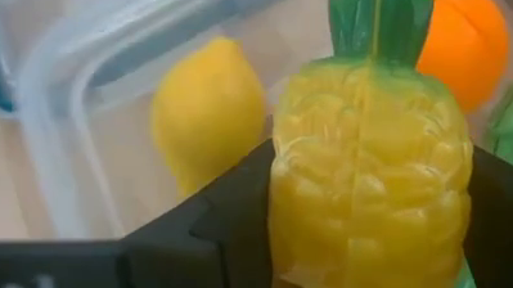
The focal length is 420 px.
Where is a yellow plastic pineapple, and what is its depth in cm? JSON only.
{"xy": [369, 203], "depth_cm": 7.9}
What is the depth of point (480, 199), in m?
0.08
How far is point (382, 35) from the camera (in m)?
0.10
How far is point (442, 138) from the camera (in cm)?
8.3
